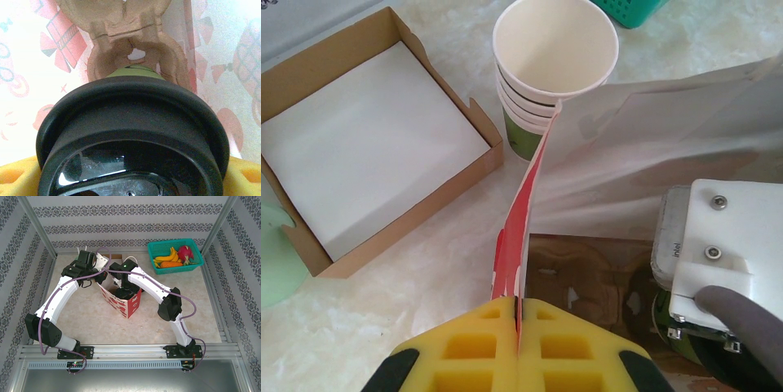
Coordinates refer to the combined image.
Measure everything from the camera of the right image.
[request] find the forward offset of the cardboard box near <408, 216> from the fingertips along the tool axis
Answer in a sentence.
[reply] Depth-wise, along the approach, the cardboard box near <408, 216> lies in front of the fingers by 18.8 cm.
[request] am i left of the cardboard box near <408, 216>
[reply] No.
